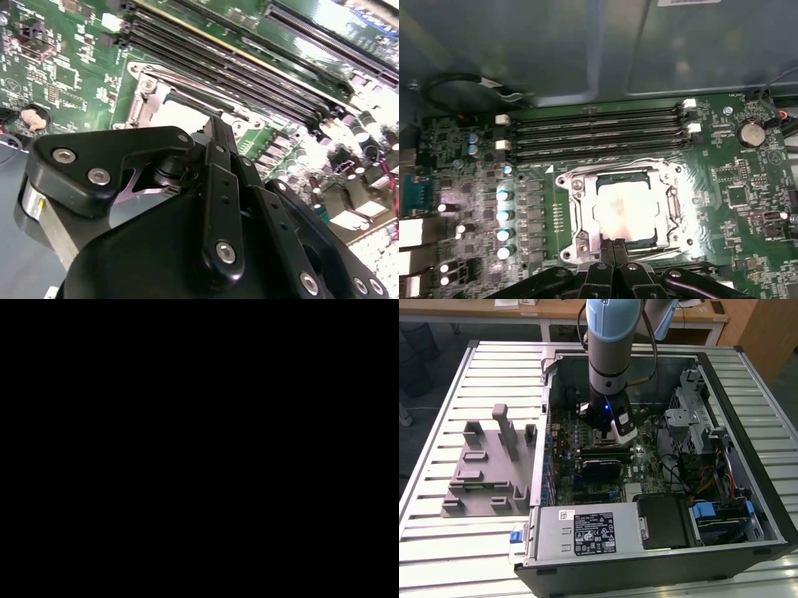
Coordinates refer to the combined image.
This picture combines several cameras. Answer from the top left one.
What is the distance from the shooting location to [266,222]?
0.267 ft

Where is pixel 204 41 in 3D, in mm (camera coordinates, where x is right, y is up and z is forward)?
(3, 63, 145)

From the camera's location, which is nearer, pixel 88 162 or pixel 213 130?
pixel 88 162

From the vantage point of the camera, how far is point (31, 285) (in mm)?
161

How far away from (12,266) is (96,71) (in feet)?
0.471

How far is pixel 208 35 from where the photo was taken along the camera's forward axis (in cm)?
11.5

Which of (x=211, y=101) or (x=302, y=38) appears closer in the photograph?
(x=302, y=38)

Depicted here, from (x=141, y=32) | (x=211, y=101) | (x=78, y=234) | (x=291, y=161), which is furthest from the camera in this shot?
(x=291, y=161)

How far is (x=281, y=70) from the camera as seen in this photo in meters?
0.123

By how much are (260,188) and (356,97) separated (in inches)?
3.48

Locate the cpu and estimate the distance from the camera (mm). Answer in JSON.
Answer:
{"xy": [178, 115], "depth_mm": 177}

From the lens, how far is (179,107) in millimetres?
172

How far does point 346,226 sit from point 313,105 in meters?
0.107

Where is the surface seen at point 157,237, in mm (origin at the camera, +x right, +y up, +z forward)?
(-11, -24, 66)

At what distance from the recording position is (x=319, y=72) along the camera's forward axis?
0.477ft

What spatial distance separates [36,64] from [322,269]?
0.208 m

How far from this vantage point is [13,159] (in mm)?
214

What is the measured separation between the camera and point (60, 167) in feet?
0.223
